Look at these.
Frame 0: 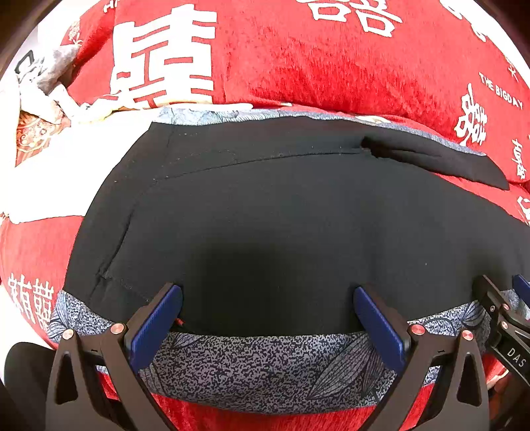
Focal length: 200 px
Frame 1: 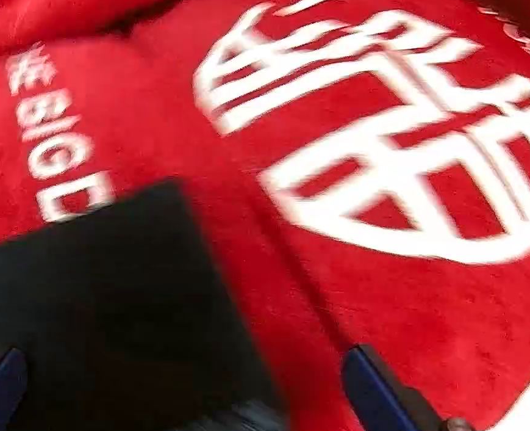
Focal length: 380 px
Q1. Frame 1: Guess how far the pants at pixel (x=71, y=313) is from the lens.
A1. 0.118 metres

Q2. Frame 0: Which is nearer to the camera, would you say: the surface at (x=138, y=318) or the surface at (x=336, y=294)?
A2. The surface at (x=138, y=318)

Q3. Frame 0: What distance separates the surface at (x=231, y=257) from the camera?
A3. 0.129 metres

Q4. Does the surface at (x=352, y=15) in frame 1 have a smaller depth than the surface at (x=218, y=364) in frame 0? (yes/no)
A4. No

